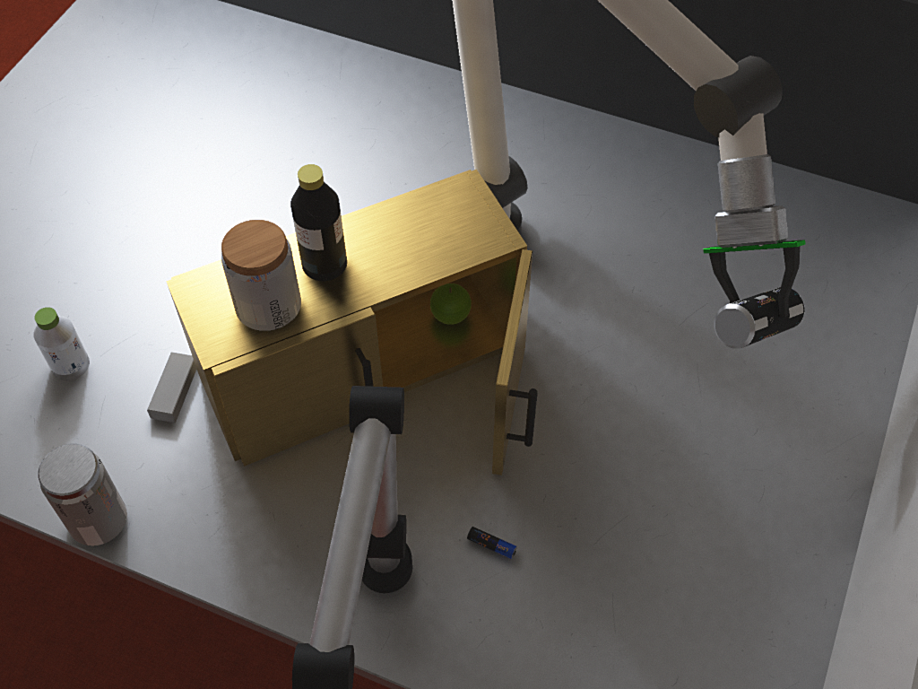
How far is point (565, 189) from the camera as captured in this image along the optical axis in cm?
187.6

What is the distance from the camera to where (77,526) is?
146.8 centimetres

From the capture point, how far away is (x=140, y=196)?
1.87 m

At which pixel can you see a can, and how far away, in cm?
(757, 318), 131.9 cm

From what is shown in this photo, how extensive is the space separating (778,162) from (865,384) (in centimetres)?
43.9

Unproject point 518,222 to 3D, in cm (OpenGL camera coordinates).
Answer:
(9.3, 19.1, -179.2)

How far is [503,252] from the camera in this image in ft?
4.93

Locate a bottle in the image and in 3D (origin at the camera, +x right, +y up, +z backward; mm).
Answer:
[60,344], at (-557, -1, -1602)

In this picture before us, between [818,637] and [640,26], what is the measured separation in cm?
78.7

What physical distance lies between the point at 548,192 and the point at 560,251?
125 millimetres

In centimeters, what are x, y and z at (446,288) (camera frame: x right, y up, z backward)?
(-1.9, 8.2, -167.5)

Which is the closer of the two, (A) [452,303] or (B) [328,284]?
(B) [328,284]

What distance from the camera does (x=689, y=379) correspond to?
1.67 m

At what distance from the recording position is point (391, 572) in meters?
1.46

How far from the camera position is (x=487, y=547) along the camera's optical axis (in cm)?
151.0

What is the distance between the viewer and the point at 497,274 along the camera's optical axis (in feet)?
5.34

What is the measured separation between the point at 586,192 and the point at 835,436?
0.56 m

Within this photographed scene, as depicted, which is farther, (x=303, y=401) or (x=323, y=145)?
(x=323, y=145)

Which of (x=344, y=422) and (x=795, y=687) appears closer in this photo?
(x=795, y=687)
